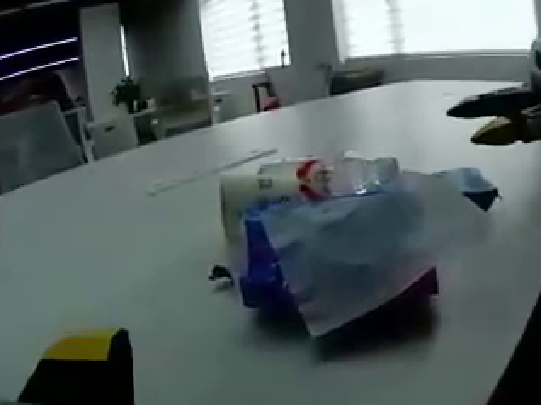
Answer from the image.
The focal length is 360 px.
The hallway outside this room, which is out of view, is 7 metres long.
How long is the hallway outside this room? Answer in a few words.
7 metres

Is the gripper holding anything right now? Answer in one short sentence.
No, the gripper isn't holding or touching anything.

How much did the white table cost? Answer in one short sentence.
I can't tell the table's price from the photo.

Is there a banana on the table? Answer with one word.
No

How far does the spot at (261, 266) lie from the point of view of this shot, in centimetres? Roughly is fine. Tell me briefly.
Looks like 26 centimetres.

